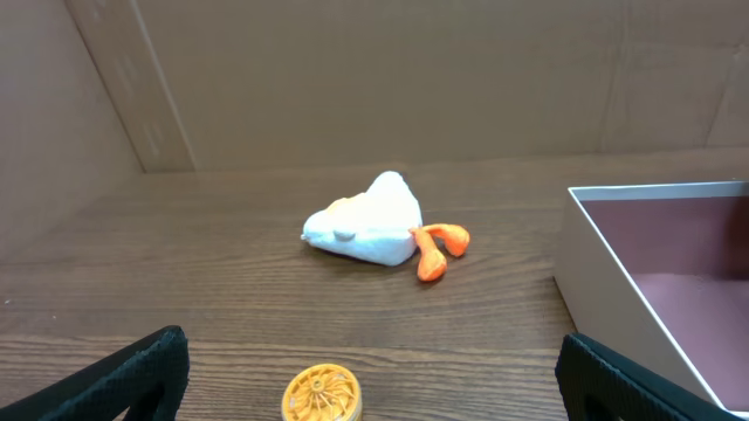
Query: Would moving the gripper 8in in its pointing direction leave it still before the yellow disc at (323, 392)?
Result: No
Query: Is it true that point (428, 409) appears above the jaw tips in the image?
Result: No.
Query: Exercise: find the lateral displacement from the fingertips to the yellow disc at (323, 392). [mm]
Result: Probably 33mm left.
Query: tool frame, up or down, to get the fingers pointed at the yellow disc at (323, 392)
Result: Shift down.
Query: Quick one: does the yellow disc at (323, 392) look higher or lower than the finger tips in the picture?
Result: In the picture, the yellow disc at (323, 392) appears lower than the finger tips.
